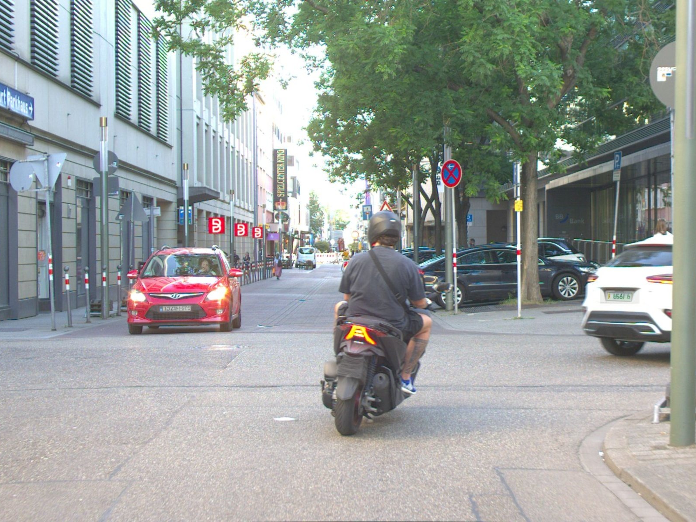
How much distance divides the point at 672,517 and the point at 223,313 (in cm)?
1702

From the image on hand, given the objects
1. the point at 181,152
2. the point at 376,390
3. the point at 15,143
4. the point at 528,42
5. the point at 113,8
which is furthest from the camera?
the point at 181,152

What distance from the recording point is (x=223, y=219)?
244 ft

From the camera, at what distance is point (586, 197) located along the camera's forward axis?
61638 mm

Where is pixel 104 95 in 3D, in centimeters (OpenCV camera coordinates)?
(-683, -462, 4191)

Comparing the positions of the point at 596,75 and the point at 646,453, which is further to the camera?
the point at 596,75

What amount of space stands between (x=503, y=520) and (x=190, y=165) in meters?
54.6

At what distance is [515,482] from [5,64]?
22817 mm

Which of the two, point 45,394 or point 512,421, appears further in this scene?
point 45,394

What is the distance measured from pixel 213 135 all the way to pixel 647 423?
63.3 m

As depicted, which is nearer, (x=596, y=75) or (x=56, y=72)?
(x=596, y=75)

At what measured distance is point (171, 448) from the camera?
10651 millimetres

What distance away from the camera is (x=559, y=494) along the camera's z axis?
356 inches

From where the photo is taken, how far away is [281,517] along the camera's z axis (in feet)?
26.7

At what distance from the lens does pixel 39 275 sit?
110 ft

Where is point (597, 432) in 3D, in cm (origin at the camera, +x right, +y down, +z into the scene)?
(198, 135, 1183)

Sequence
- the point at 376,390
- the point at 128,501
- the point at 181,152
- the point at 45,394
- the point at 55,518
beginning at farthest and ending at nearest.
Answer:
the point at 181,152, the point at 45,394, the point at 376,390, the point at 128,501, the point at 55,518

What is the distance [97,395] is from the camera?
47.6ft

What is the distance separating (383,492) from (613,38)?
23923mm

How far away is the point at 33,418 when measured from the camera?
12.7 metres

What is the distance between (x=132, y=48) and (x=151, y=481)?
39327 mm

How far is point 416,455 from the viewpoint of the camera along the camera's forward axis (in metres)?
10.5

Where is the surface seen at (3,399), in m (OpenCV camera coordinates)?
(-3.33, 1.33, 14.45)
